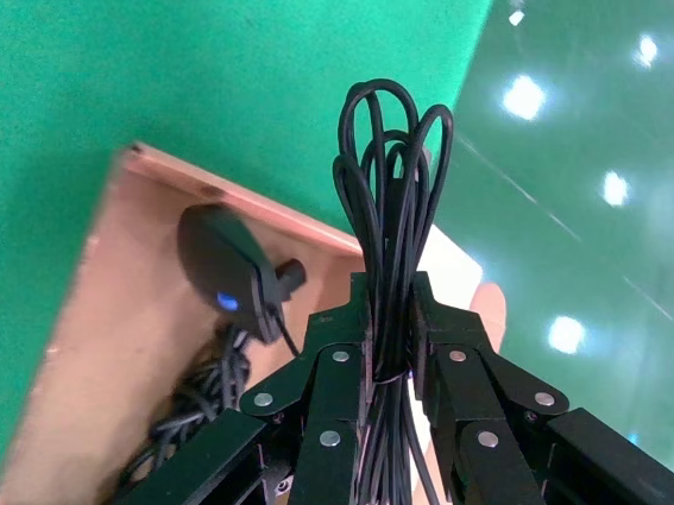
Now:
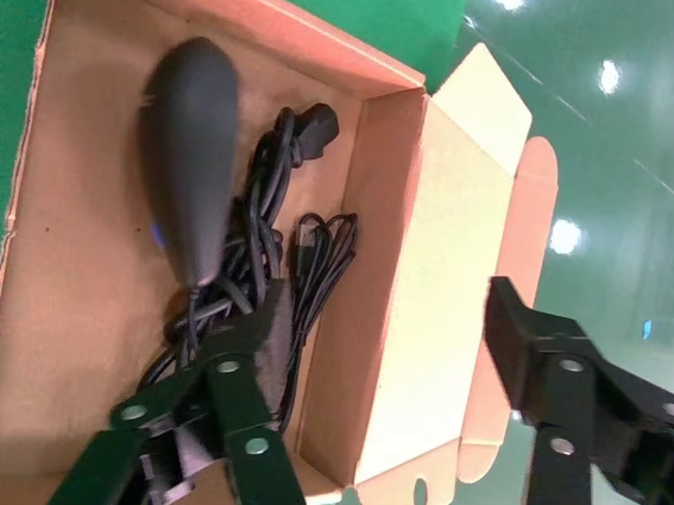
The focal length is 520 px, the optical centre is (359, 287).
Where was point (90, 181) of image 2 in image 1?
[109, 313]
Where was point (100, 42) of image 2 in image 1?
[131, 214]
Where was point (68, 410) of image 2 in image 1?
[63, 488]
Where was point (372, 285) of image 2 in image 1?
hidden
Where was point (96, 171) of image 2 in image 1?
[114, 306]
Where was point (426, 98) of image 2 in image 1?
hidden
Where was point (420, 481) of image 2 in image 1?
out of view
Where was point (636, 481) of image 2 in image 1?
on the gripper
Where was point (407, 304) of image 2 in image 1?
hidden
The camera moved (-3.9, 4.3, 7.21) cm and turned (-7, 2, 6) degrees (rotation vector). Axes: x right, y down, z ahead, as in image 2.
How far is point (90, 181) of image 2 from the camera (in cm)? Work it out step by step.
In image 1: (109, 313)
Lens distortion: small
Corrected for the turn = (109, 313) rotated by (7, -2, -6) degrees = (88, 277)
Parallax in y = 277 − 181 = 96 px
Pixels from centre = 277 − 287 = -10 px
Depth = (focal length × move down − pixels from centre × move ahead) / parallax = (520 × 4.3 − (-10) × 7.21) / 96 = (2236 − (-72.1)) / 96 = 2308.1 / 96 = 24.0 cm
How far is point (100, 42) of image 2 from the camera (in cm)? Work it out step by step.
In image 1: (131, 214)
Lens distortion: small
Corrected for the turn = (131, 214) rotated by (7, -2, -6) degrees = (94, 173)
Parallax in y = 173 − 42 = 131 px
Pixels from centre = 173 − 287 = -114 px
Depth = (focal length × move down − pixels from centre × move ahead) / parallax = (520 × 4.3 − (-114) × 7.21) / 131 = (2236 − (-821.94)) / 131 = 3057.94 / 131 = 23.3 cm
